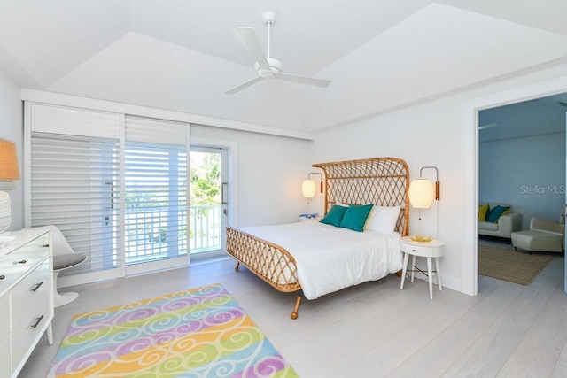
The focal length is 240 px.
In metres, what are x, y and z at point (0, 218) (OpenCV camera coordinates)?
(-1.96, 0.20, 1.66)

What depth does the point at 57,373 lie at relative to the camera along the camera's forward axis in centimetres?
172

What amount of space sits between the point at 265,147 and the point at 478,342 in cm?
415

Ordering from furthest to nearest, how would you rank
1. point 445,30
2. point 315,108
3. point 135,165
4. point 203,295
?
1. point 315,108
2. point 135,165
3. point 203,295
4. point 445,30

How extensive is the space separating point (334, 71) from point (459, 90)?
157 cm

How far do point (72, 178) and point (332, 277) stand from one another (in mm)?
3533

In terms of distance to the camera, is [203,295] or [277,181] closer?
[203,295]

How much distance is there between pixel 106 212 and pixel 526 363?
15.4 feet

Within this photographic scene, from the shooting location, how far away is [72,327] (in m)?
2.26

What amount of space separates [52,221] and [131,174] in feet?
3.47

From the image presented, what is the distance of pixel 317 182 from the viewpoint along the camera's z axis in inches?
215

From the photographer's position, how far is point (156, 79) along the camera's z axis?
126 inches

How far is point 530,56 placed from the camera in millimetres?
2307

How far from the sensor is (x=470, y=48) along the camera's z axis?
8.04ft

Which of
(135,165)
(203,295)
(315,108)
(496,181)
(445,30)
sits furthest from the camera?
(496,181)

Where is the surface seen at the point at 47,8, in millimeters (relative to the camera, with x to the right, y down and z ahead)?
(-1844, -1411, 1881)

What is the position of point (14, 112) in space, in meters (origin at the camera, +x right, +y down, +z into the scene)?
(-3.01, -0.85, 2.70)

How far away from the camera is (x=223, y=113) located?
162 inches

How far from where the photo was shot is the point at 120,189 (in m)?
3.45

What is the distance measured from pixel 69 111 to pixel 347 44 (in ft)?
11.9

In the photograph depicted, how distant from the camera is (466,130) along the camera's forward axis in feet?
9.71

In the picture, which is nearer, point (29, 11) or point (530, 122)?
point (29, 11)

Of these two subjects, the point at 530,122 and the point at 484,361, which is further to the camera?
the point at 530,122
